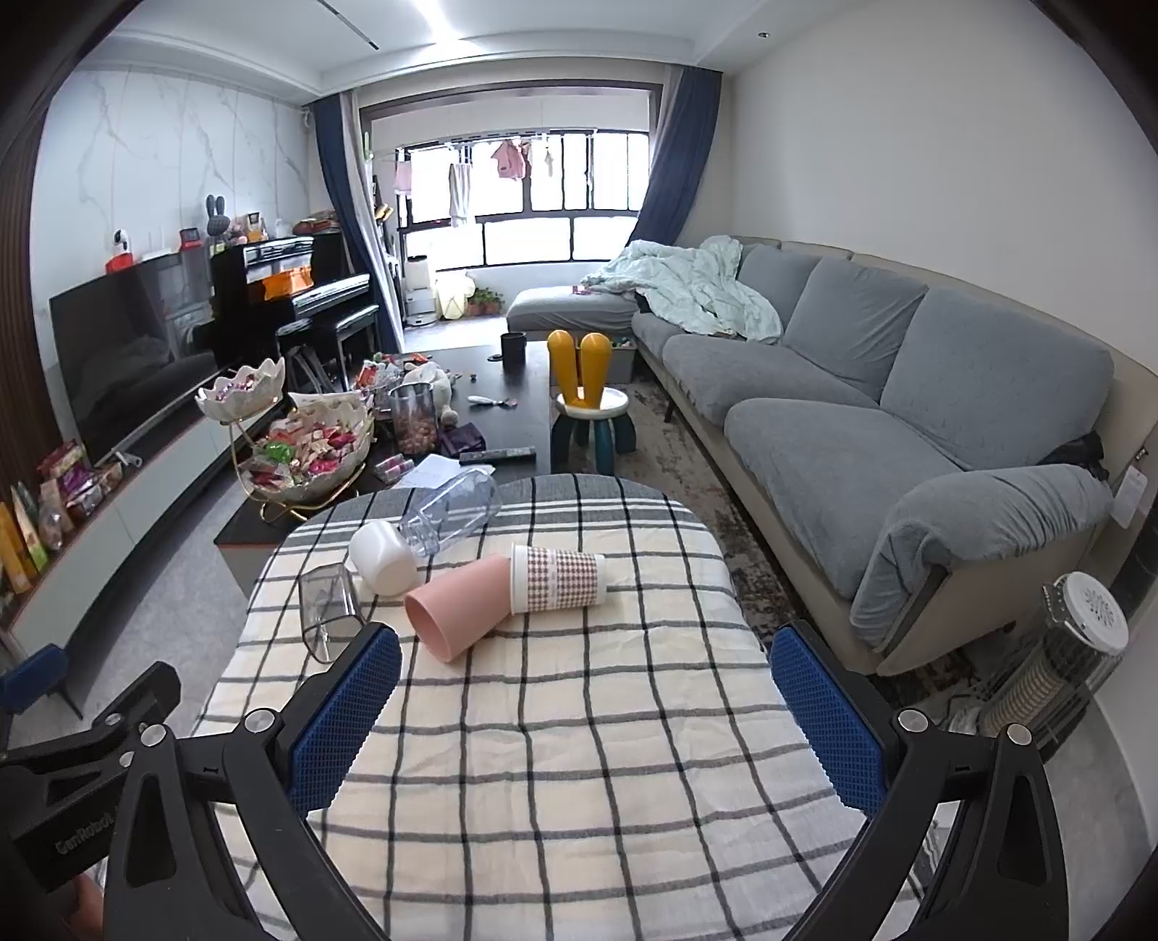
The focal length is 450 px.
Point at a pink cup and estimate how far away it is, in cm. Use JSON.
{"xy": [456, 609], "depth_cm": 36.8}
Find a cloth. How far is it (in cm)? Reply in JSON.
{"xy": [677, 782], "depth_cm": 28.6}
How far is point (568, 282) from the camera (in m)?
4.337
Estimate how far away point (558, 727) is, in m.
0.334
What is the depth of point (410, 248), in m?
3.921
